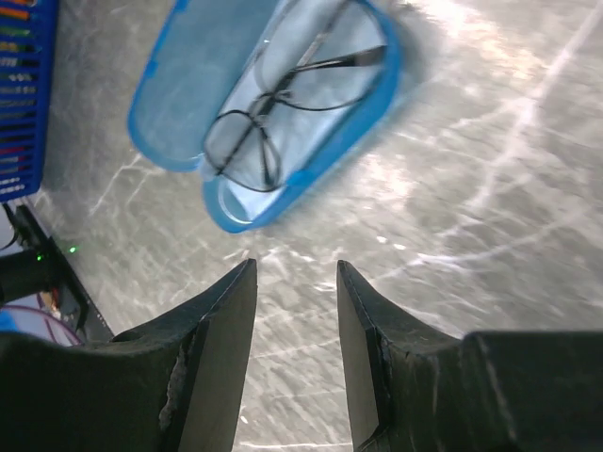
Sideways adjustment for the blue case @ <174, 113>?
Answer:
About 0.100m left.
How far does the arm still need to advance before the fingertips are even with the blue case @ <174, 113>?
Answer:
Roughly 0.168m ahead of the tips.
